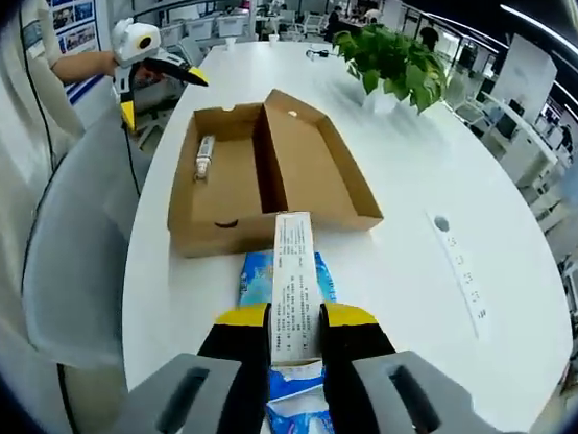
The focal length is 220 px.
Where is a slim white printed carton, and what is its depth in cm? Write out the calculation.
Position in the image: (293, 273)
Endpoints: (272, 289), (319, 289)
Span in pixels = 319 − 272 = 47 px
True span ≈ 2.7 cm
Distance = focal length × true span ÷ span in pixels = 220 × 2.7 ÷ 47 = 12.6 cm
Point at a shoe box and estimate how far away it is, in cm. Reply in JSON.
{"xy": [263, 174], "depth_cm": 41.5}
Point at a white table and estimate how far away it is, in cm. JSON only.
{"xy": [431, 148], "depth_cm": 55.6}
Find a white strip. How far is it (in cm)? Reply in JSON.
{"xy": [462, 268], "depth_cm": 32.3}
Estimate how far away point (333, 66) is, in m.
0.94
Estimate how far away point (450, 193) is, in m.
0.45
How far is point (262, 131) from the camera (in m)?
0.44
